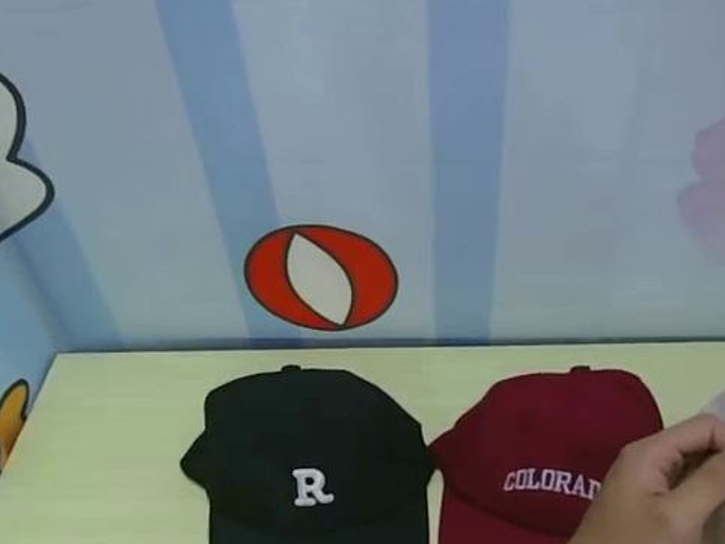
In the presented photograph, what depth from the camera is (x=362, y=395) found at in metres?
0.622

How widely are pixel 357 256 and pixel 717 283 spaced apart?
1.055ft

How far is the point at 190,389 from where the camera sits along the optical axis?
75.5cm

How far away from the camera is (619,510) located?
0.393 metres

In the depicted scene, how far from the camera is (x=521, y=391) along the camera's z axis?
61.6 centimetres

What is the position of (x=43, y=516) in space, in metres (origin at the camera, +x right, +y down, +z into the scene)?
(-0.262, 0.222, 0.616)

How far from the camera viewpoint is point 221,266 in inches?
28.37

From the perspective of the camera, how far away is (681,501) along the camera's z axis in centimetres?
38.3

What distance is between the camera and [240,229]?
688 millimetres

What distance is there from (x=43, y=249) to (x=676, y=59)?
0.545 metres

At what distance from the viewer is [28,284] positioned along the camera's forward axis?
72.1 centimetres

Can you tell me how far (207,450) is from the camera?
2.059 ft

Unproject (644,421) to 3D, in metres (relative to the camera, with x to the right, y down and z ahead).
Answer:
(0.206, 0.122, 0.565)

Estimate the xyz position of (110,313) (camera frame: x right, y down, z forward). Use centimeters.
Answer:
(-24.7, 4.5, 75.8)
